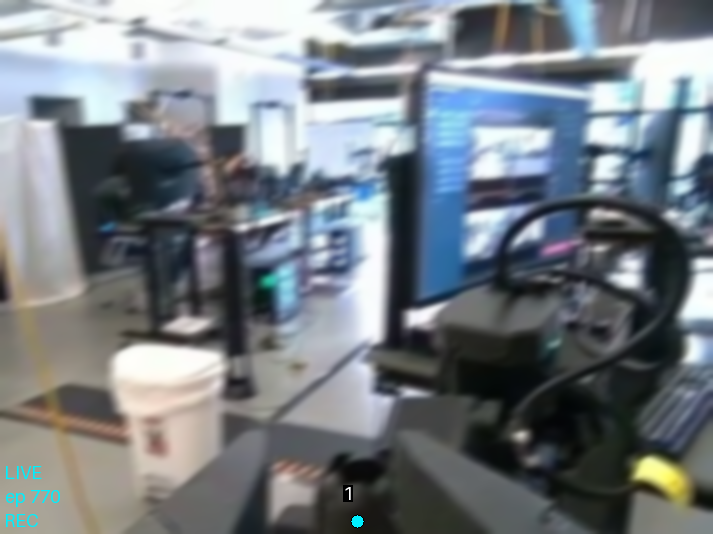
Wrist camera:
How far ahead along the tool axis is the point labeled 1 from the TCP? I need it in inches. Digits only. 3.6
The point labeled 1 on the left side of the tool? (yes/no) No
